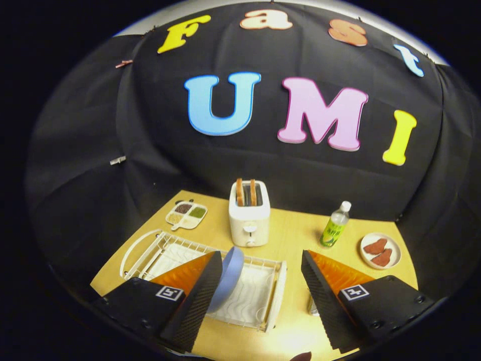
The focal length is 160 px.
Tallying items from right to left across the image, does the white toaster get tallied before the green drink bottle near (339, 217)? no
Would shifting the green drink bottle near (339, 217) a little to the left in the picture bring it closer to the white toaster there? yes
